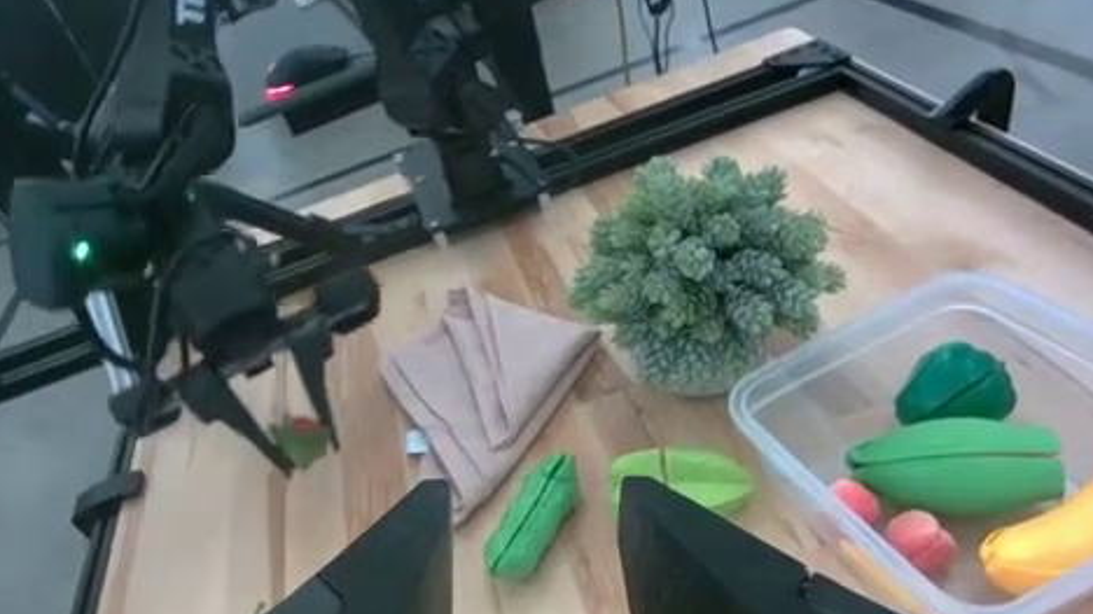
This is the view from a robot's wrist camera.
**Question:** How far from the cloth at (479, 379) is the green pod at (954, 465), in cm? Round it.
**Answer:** Roughly 29 cm

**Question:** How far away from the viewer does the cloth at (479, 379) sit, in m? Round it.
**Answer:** Roughly 0.55 m

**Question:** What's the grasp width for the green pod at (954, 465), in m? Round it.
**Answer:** Roughly 0.05 m

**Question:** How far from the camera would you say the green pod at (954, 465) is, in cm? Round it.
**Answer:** Roughly 36 cm

